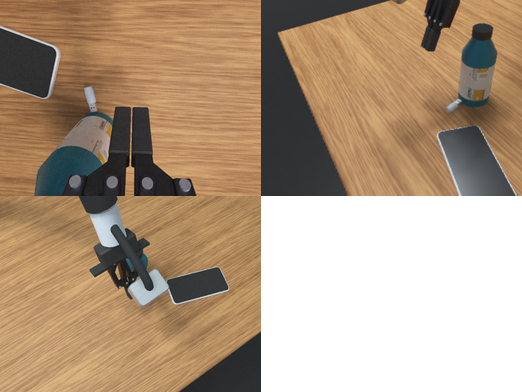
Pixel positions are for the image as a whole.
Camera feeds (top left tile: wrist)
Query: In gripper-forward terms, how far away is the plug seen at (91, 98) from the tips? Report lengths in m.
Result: Approx. 0.078 meters.
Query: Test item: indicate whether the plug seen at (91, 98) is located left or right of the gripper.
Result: Left.
